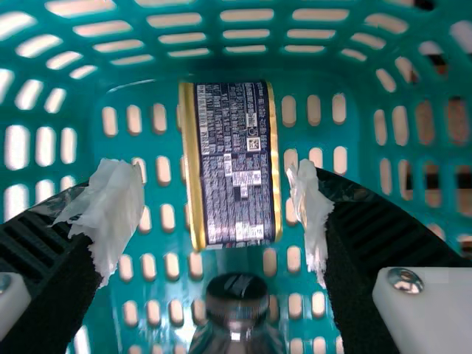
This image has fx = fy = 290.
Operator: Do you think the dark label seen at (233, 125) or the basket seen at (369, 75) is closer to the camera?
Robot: the dark label
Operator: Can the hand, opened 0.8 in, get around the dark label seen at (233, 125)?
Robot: no
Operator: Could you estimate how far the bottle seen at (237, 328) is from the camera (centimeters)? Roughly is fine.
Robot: 17 cm
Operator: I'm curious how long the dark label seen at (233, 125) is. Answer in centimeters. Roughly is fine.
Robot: 9 cm
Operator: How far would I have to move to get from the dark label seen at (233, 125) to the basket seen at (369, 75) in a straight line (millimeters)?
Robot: 97 mm
